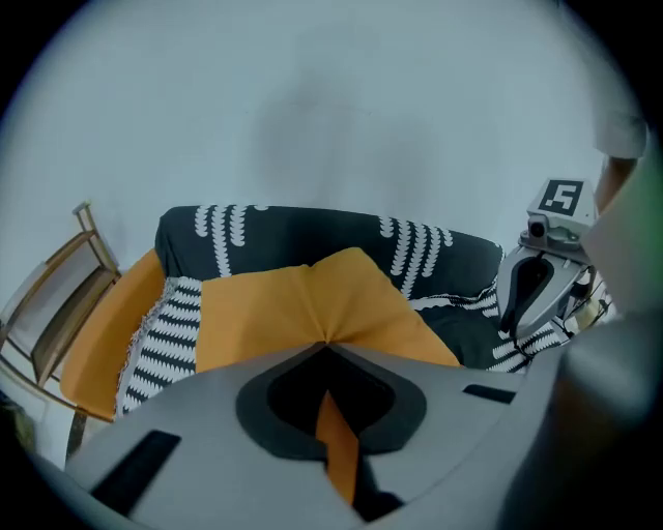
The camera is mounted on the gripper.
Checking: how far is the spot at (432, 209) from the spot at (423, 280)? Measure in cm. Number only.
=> 24.5
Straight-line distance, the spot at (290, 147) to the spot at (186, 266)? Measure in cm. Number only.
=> 48.6
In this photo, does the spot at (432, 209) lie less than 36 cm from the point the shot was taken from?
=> No
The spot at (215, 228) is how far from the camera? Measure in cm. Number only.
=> 37.5
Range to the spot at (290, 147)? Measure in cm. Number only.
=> 34.1
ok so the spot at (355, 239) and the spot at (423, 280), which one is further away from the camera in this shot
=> spot at (423, 280)
